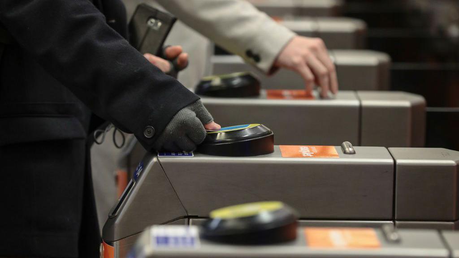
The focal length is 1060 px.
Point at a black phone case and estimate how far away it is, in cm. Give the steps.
Location: (149, 29)
Edge pixels: (146, 52), (153, 7)
Size in pixels = √((153 - 146)² + (52 - 7)²) = 46 px
True size ≈ 13.7 cm
Distance = focal length · true size / size in pixels = 1060 · 13.7 / 46 = 315.7 cm
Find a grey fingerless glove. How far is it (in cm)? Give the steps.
Location: (185, 129)
Edge pixels: (156, 150), (206, 109)
Size in pixels = √((206 - 156)² + (150 - 109)²) = 65 px
True size ≈ 15.9 cm
Distance = focal length · true size / size in pixels = 1060 · 15.9 / 65 = 259.3 cm
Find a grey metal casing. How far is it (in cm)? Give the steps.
Location: (300, 191)
Edge pixels: (168, 177), (392, 184)
Size in pixels = √((392 - 168)² + (184 - 177)²) = 224 px
True size ≈ 54.1 cm
Distance = focal length · true size / size in pixels = 1060 · 54.1 / 224 = 256.0 cm
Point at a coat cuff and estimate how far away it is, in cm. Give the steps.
Location: (267, 45)
Edge pixels: (253, 65), (282, 25)
Size in pixels = √((282 - 253)² + (65 - 25)²) = 49 px
True size ≈ 16.3 cm
Distance = focal length · true size / size in pixels = 1060 · 16.3 / 49 = 352.6 cm
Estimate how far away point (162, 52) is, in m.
3.259
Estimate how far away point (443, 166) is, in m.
2.550
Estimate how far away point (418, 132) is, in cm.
329.0
